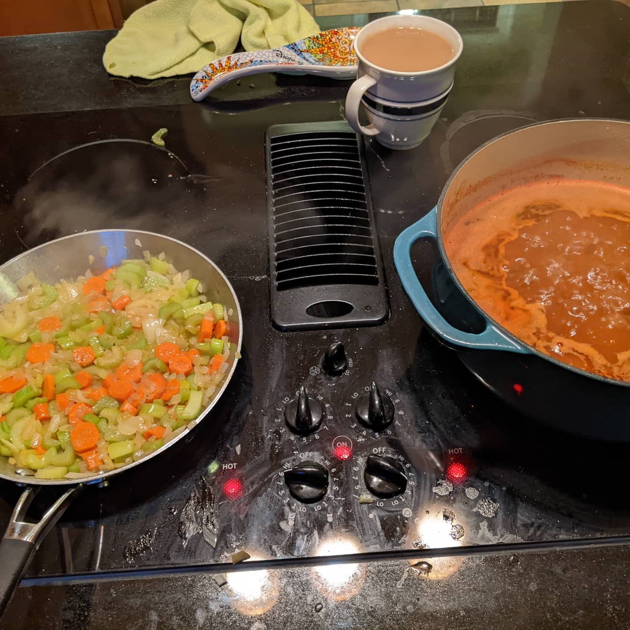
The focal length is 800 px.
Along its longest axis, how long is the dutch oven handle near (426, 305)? 12.2 cm.
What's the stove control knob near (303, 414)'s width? 4.4 cm.
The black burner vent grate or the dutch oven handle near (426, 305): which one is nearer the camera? The dutch oven handle.
